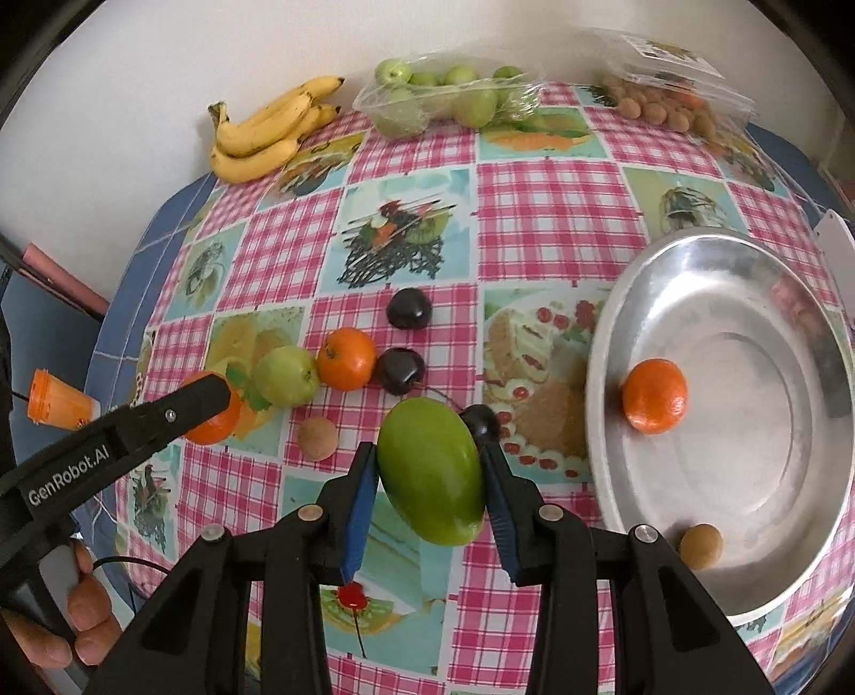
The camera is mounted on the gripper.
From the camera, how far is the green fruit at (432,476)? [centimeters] It's about 9.8 cm away.
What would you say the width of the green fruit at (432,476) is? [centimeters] Approximately 3.4 cm.
